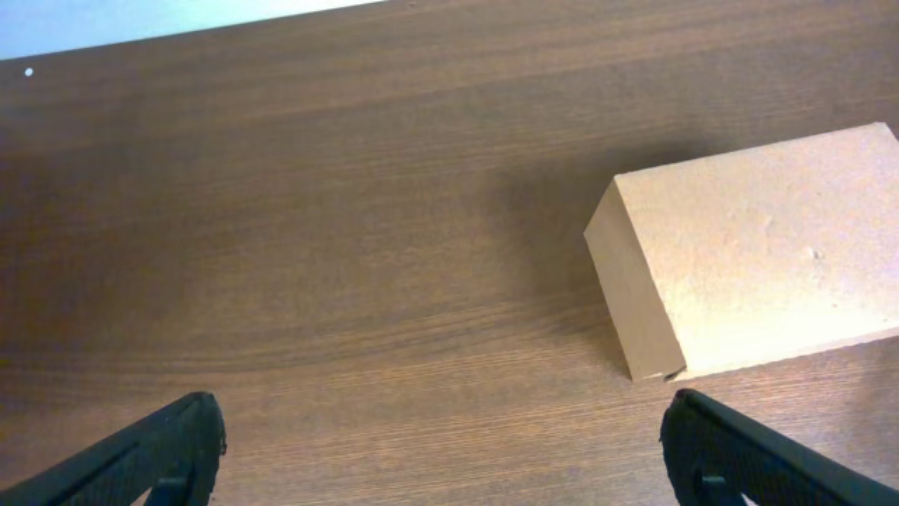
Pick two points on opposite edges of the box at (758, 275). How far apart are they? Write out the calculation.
True size ≈ 14.2 cm
Opposite edges: (734, 152), (775, 360)
Size in the image = √((775 - 734)² + (360 - 152)²) = 212 px
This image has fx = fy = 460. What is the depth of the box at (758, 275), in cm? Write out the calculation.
Depth = focal length · true size / size in the image = 460 · 14.2 / 212 = 30.8 cm
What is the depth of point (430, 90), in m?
0.485
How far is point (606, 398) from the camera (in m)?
0.356
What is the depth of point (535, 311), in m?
0.386
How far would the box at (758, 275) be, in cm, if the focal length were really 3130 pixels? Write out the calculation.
Depth = focal length · true size / size in the image = 3130 · 14.2 / 212 = 209.7 cm
